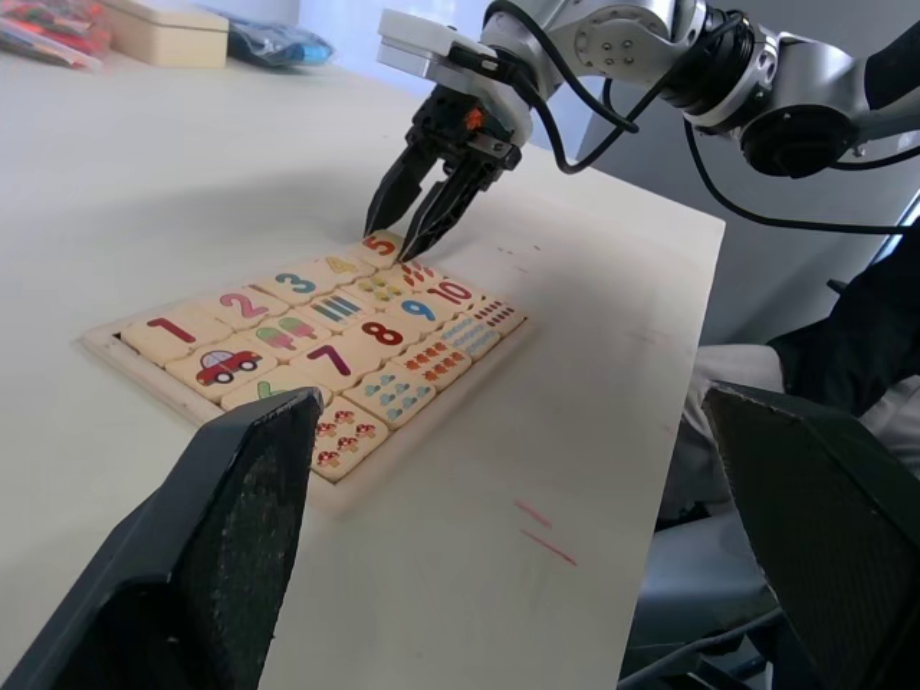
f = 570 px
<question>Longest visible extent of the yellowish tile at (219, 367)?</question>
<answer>0.036 meters</answer>
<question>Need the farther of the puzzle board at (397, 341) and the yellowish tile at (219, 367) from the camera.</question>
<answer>The puzzle board</answer>
